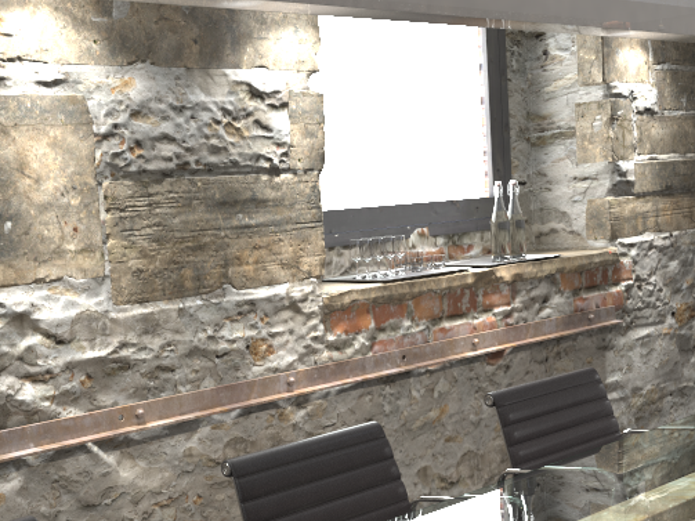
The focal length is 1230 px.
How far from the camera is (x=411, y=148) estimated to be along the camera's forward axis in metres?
4.70

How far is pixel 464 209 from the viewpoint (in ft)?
16.1

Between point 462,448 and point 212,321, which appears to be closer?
point 212,321

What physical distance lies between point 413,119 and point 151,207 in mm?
1637

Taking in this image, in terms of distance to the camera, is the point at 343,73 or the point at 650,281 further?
the point at 650,281

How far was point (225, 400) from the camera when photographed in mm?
3476

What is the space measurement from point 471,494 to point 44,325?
46.3 inches

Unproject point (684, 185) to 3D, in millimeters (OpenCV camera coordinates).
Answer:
(1460, -320, 5399)

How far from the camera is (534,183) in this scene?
5217 millimetres

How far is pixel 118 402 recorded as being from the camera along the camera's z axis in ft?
10.7

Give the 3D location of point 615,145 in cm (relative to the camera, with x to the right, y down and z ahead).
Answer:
(108, -46, 500)

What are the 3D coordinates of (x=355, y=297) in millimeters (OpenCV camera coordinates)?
(26, 119, 3877)

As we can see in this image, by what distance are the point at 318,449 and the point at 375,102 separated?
6.95 feet

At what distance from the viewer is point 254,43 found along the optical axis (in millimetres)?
3611

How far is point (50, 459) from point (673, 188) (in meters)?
3.22

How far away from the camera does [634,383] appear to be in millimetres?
5096

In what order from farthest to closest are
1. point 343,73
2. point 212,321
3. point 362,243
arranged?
point 343,73
point 362,243
point 212,321

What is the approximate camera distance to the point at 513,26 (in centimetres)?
204

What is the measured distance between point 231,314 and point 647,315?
90.2 inches

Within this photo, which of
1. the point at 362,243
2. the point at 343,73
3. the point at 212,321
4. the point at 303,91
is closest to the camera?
the point at 212,321

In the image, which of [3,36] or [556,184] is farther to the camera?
[556,184]

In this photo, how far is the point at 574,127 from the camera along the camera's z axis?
16.7 ft

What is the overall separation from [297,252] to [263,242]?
5.8 inches
